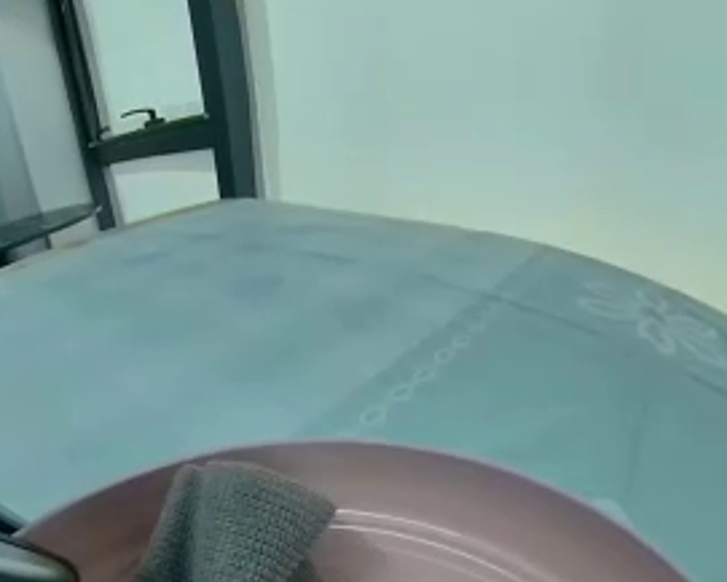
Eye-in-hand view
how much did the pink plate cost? can't tell from a photo
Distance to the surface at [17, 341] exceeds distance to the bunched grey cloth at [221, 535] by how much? roughly 7.0 inches
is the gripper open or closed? Can't tell, too little of the gripper is in view.
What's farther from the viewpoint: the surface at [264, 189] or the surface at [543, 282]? the surface at [264, 189]
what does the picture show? A grey textured cloth on a round pinkish dish, on a table with a pale blue-green patterned cover, with a dark-framed window or door and a pale wall behind.
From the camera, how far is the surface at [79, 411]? roughly 7.4 inches
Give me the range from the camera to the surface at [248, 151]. roughly 46.8 inches
